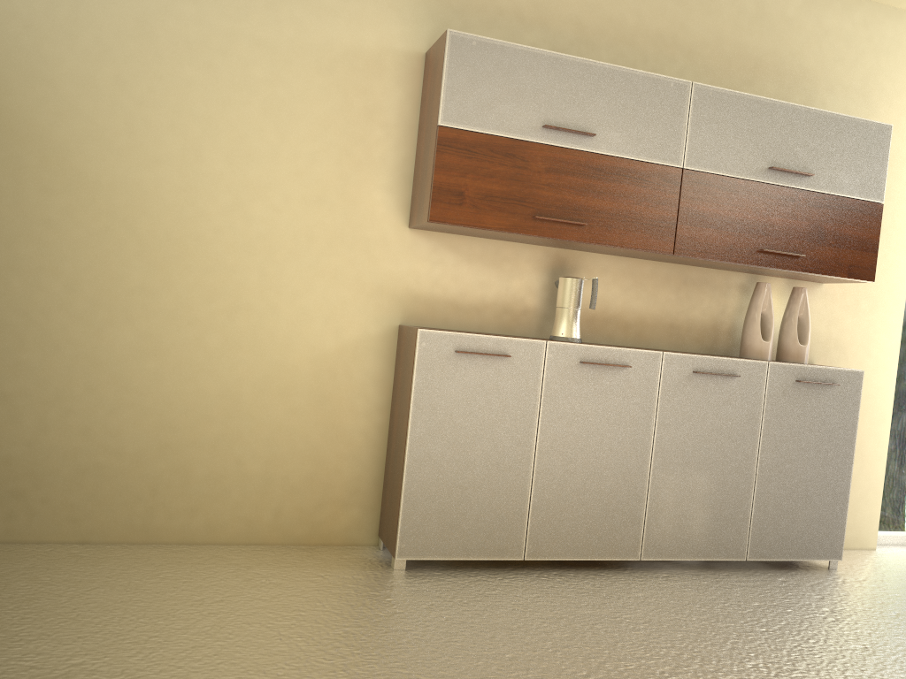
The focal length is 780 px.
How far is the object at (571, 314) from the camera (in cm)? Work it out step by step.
Edge pixels: (578, 277), (571, 342)
Actual size ≈ 30.0 cm
Apparent size = √((578 − 571)² + (342 − 277)²) = 65 px
Distance = focal length × actual size / apparent size = 780 × 30.0 / 65 = 360.0 cm
